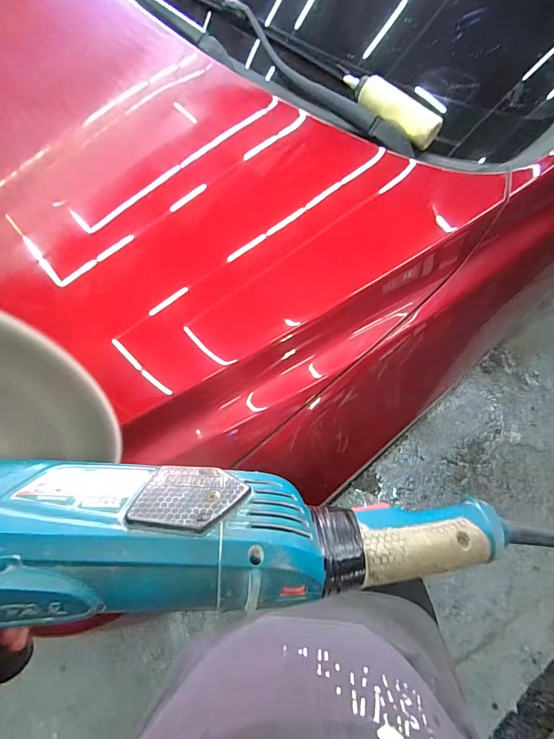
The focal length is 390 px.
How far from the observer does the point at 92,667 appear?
121.3cm

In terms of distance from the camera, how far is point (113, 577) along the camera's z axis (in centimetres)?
20.6

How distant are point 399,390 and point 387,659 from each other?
0.639 m

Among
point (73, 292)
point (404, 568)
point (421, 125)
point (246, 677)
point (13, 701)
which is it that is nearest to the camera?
point (404, 568)

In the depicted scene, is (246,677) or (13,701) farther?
(13,701)

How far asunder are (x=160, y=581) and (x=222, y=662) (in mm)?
198

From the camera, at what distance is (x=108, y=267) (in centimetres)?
223.9

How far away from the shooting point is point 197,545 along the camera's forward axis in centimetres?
21.2

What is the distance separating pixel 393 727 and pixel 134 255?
2329mm

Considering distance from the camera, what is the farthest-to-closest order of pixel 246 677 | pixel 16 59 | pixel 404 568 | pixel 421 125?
pixel 16 59 > pixel 421 125 > pixel 246 677 > pixel 404 568

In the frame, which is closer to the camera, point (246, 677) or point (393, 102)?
point (246, 677)

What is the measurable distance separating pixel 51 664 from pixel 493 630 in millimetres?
1365

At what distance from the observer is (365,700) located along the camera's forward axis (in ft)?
0.946

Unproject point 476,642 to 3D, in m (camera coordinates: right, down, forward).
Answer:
(0.609, 0.831, 1.197)

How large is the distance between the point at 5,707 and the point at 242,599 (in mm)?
1489

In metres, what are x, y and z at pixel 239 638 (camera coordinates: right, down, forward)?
(-0.037, 0.266, 0.388)

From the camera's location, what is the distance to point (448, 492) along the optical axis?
1.382m

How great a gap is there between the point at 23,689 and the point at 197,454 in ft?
3.972

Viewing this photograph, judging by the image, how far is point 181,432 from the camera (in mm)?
590

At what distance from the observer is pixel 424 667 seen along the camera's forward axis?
45.2cm

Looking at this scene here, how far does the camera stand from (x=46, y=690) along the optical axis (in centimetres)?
118.5

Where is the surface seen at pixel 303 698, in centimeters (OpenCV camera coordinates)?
(1.9, 24.1, 28.8)

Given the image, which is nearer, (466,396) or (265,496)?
(265,496)
